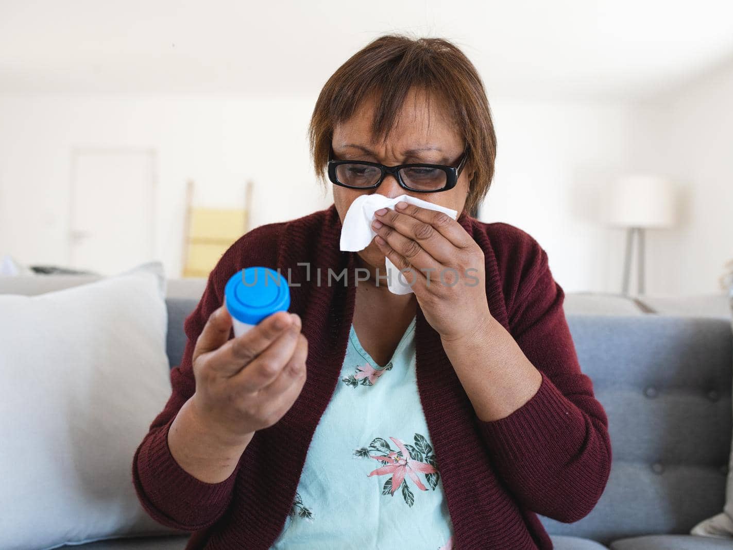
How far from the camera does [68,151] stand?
7.01 m

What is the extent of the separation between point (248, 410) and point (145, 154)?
6.88 metres

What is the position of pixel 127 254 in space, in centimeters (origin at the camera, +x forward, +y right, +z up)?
(698, -273, 23)

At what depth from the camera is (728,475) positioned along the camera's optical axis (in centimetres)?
131

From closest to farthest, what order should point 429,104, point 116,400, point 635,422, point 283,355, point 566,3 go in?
point 283,355 < point 429,104 < point 116,400 < point 635,422 < point 566,3

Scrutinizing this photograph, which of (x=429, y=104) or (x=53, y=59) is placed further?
(x=53, y=59)

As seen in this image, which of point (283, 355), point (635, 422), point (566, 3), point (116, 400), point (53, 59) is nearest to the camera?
point (283, 355)

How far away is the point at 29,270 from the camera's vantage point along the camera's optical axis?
7.01 ft

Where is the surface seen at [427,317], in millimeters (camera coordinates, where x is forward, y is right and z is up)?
(837, 83, -58)

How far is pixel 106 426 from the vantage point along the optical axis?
1.11m

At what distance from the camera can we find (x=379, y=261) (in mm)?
963

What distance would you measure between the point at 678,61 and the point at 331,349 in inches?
209

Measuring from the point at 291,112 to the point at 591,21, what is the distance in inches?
135

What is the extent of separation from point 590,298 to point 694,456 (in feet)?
1.61

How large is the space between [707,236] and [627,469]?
4.80m

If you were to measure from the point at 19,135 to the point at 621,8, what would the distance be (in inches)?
251

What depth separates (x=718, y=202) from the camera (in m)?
5.25

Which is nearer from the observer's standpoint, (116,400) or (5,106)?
(116,400)

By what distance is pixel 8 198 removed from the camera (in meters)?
7.03

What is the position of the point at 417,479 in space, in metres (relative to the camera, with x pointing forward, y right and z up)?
(0.92, 0.08, -0.31)

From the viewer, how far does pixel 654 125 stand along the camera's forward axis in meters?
6.49

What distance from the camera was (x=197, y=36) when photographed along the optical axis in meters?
4.91
